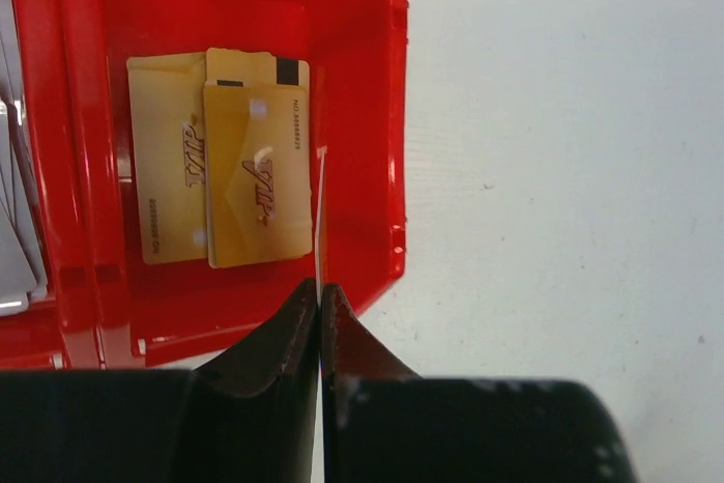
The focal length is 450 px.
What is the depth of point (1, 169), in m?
0.171
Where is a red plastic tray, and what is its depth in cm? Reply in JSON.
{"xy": [93, 333], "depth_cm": 14.1}
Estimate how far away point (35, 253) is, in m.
0.183
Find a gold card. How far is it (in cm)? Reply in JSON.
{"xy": [256, 115], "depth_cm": 21.6}
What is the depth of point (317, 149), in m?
0.233
